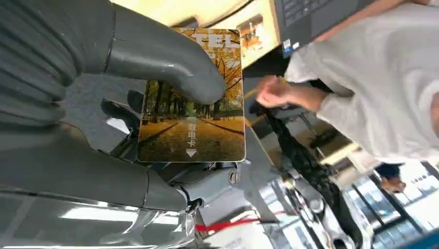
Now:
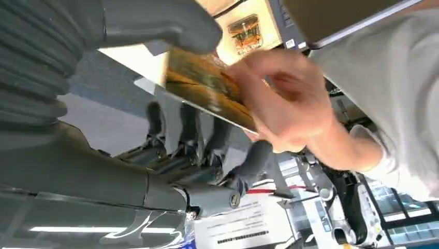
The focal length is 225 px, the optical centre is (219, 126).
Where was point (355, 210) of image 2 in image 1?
[346, 217]
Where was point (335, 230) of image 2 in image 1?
[334, 240]
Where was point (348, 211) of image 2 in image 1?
[340, 219]
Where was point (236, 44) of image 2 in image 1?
[243, 45]
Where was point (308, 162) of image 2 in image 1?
[293, 177]
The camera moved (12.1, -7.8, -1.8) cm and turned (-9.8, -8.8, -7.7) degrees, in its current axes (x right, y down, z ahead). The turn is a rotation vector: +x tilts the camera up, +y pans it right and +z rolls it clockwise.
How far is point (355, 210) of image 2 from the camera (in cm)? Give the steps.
In image 1: (346, 217)
Lens distortion: small
With the camera's turn undone = (346, 217) rotated by (9.8, 8.8, 7.7) degrees = (374, 200)
Disparity in x = 374 - 355 = 19 px
Pixels from centre = 374 - 219 = 155 px
Depth = (focal length * move right - pixels from centre * move ahead) / disparity = (225 * 12.1 - 155 * (-1.8)) / 19 = (2722.5 - (-279)) / 19 = 3001.5 / 19 = 158.0 cm
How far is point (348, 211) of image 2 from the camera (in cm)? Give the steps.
In image 1: (340, 219)
Lens distortion: small
With the camera's turn undone = (340, 219) rotated by (9.8, 8.8, 7.7) degrees = (367, 201)
Disparity in x = 367 - 348 = 19 px
Pixels from centre = 367 - 219 = 148 px
Depth = (focal length * move right - pixels from centre * move ahead) / disparity = (225 * 12.1 - 148 * (-1.8)) / 19 = (2722.5 - (-266.4)) / 19 = 2988.9 / 19 = 157.3 cm
